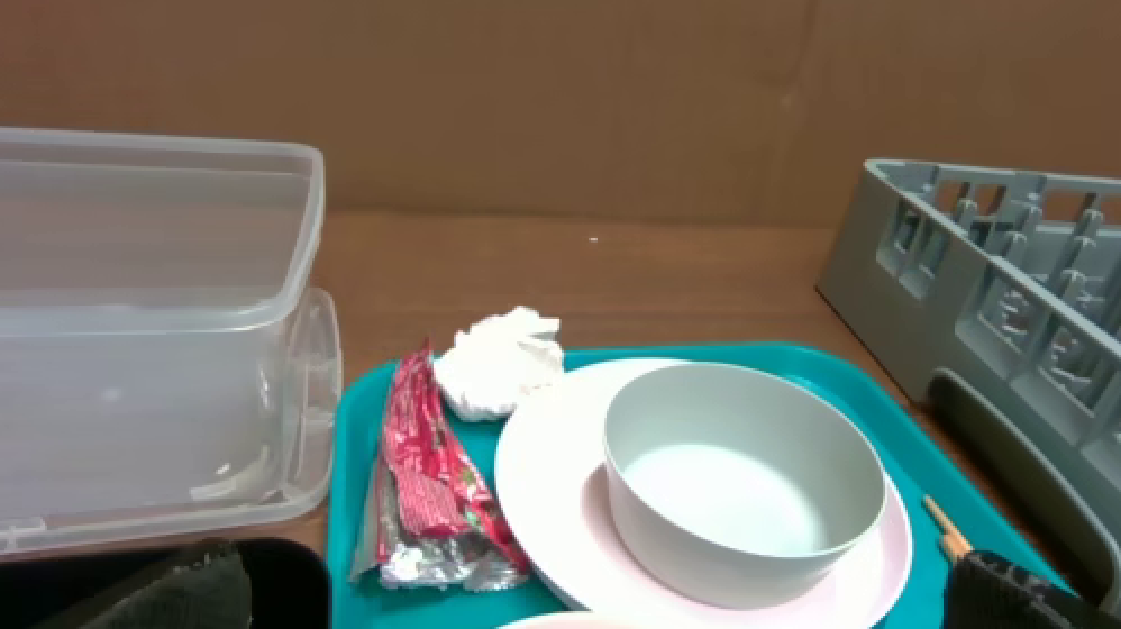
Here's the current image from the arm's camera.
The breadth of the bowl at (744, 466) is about 12 centimetres.
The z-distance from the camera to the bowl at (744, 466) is 36 centimetres.
